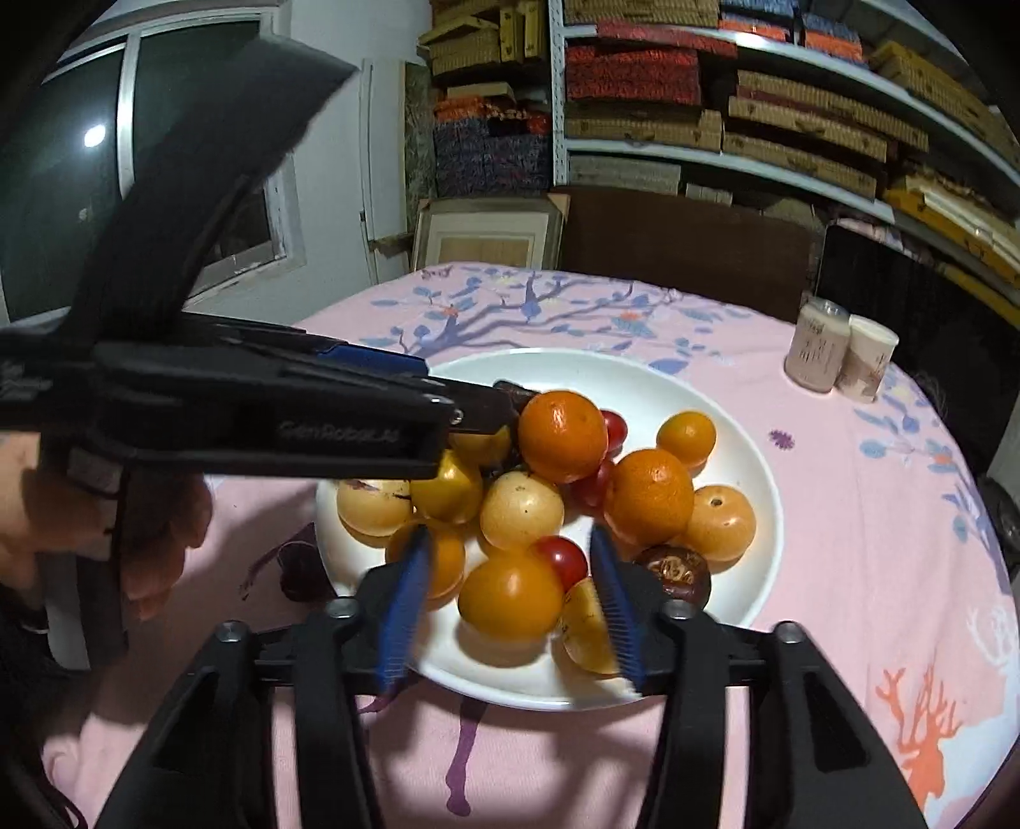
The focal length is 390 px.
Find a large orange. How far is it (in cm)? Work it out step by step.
Position in the image: (561, 430)
Edges: (549, 392), (576, 480)
Apparent size = √((576 - 549)² + (480 - 392)²) = 92 px
Actual size ≈ 4.4 cm
Distance from the camera = focal length × actual size / apparent size = 390 × 4.4 / 92 = 18.7 cm
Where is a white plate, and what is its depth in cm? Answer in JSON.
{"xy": [543, 680], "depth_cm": 13.2}
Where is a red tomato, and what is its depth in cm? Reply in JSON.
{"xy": [568, 559], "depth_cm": 16.0}
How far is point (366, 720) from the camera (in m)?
0.13
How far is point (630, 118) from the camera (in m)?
0.92
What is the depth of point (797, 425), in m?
0.29
